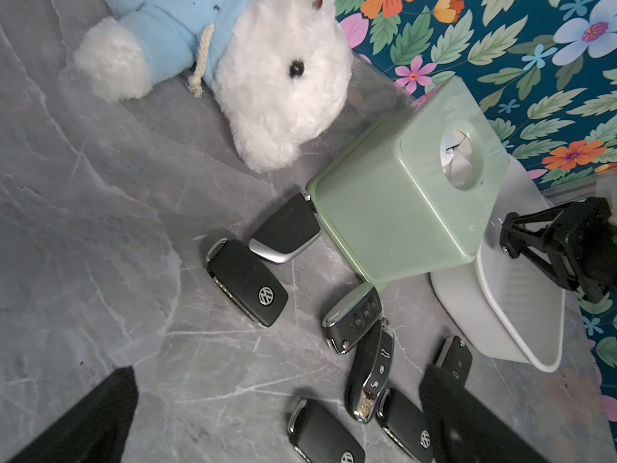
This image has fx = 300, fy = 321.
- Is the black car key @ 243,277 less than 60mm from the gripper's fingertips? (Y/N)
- N.
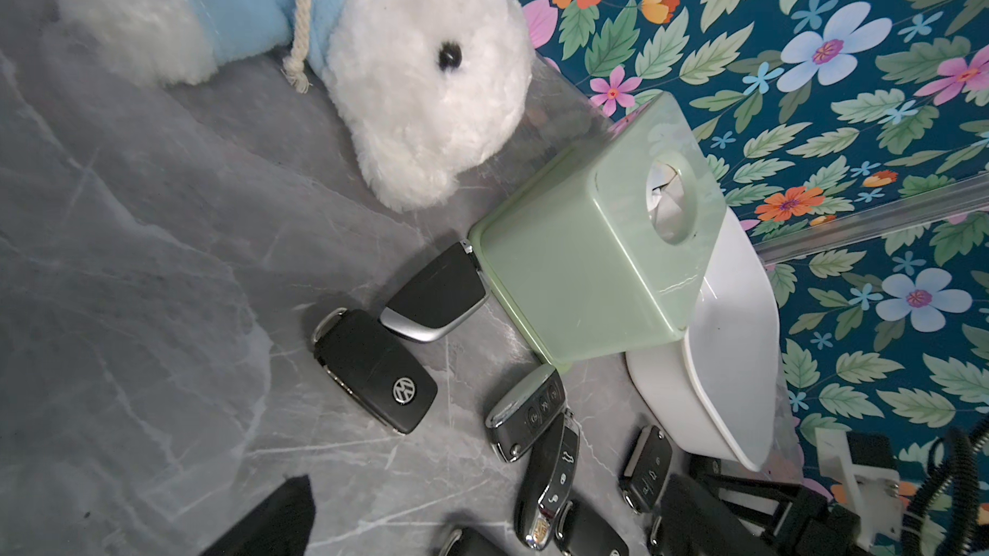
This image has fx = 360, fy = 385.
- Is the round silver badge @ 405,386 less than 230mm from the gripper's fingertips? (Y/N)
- Y.
